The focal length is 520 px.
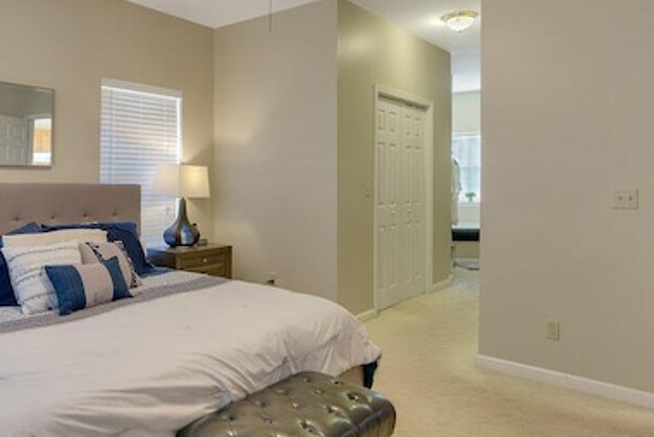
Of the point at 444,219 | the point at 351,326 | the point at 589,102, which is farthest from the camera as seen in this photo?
the point at 444,219

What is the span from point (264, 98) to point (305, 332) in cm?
279

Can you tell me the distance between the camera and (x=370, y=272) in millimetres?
4912

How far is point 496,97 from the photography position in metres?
3.71

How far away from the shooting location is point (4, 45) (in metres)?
3.28

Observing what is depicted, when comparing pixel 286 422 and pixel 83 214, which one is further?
pixel 83 214

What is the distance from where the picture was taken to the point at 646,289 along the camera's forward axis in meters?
3.34

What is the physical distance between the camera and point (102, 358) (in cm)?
182

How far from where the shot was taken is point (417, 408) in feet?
10.3

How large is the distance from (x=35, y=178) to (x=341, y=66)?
2.58m

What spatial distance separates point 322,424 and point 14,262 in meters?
1.80

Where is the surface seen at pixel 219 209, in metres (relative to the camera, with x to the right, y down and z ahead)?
(-1.06, -0.10, 5.02)

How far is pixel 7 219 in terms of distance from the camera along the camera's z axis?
322 cm

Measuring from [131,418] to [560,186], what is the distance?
2928 mm

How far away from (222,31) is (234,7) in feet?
1.77

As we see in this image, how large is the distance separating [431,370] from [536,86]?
6.53 feet

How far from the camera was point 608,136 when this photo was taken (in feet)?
11.1

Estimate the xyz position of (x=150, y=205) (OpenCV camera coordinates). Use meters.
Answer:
(-1.60, -0.12, 4.55)

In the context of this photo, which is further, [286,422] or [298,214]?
[298,214]

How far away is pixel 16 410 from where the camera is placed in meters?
1.41

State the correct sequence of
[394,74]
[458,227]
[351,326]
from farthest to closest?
[458,227]
[394,74]
[351,326]

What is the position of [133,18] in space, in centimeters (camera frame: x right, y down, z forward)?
(-166, -172, 418)

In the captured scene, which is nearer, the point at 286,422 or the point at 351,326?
the point at 286,422
